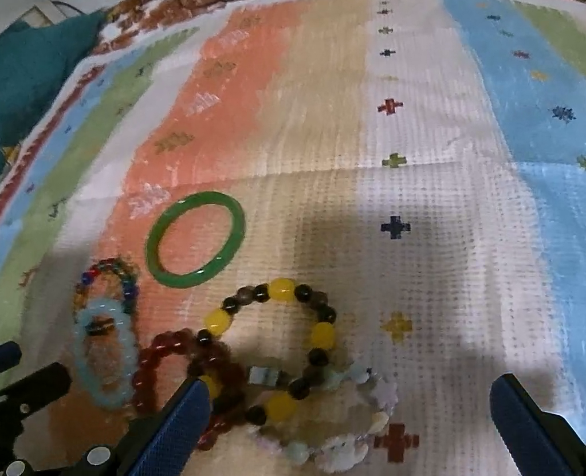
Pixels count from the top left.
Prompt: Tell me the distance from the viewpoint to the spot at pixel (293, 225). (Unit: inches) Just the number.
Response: 8.5

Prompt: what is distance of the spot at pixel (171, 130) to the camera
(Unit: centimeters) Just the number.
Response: 32.7

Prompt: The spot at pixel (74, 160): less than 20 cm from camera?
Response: No

